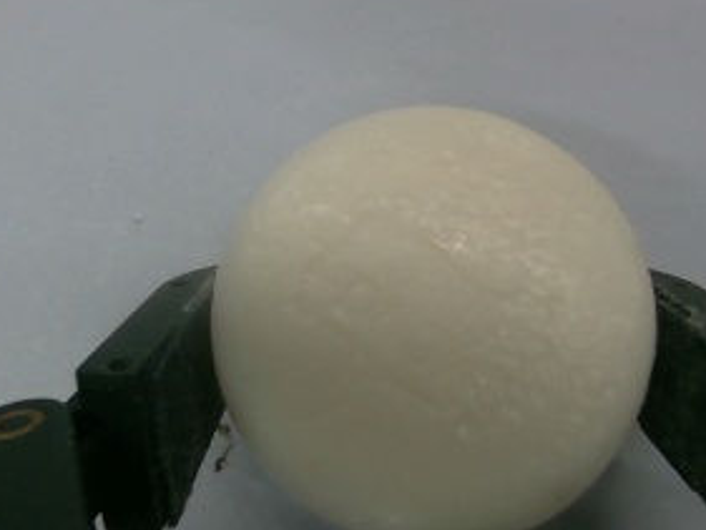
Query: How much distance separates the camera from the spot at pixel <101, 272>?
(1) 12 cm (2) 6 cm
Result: (1) 12 cm
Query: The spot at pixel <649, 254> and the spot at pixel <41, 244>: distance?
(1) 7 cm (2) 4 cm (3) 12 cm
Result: (3) 12 cm
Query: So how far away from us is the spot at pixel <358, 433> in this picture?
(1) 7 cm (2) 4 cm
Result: (1) 7 cm
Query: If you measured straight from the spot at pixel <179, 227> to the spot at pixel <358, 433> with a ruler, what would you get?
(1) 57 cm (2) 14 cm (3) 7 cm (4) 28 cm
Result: (3) 7 cm
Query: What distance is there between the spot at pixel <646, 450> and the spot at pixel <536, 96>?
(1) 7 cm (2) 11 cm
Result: (1) 7 cm
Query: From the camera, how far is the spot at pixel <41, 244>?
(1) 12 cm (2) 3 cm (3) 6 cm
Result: (1) 12 cm
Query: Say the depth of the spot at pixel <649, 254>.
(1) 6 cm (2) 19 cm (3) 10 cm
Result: (3) 10 cm
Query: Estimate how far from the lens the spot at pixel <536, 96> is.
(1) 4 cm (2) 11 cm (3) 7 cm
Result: (2) 11 cm
